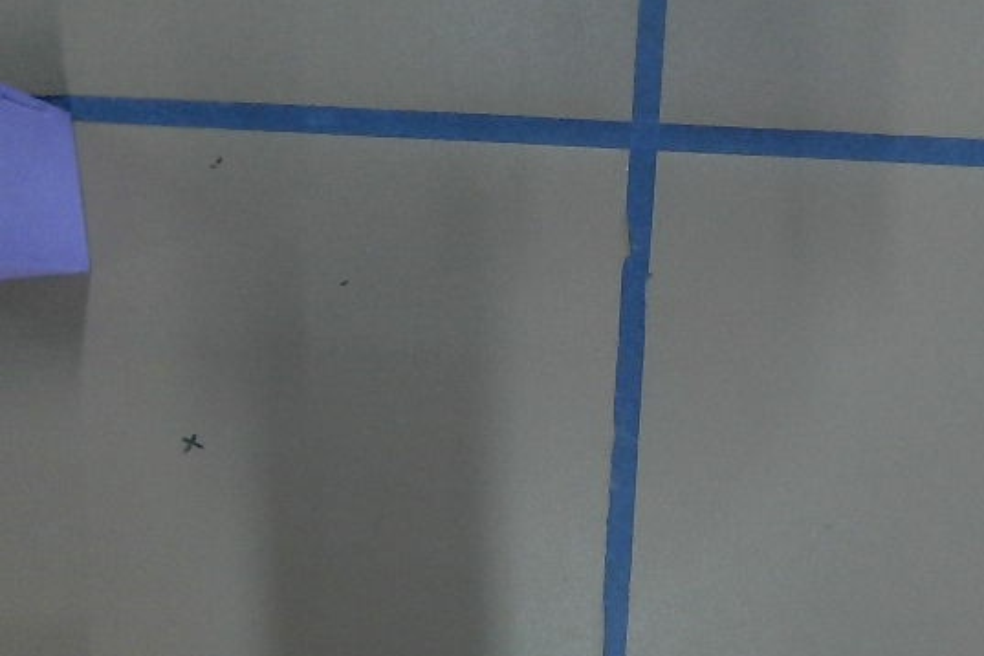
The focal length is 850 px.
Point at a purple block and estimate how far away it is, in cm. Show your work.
Pixel: (43, 218)
Endpoints: (44, 103), (44, 275)
Span in pixels = 275 − 103 = 172 px
Physical span ≈ 6.2 cm
Distance = focal length × physical span / span in pixels = 850 × 6.2 / 172 = 30.6 cm
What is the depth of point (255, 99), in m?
0.315
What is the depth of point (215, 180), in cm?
31.7
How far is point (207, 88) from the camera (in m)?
0.315
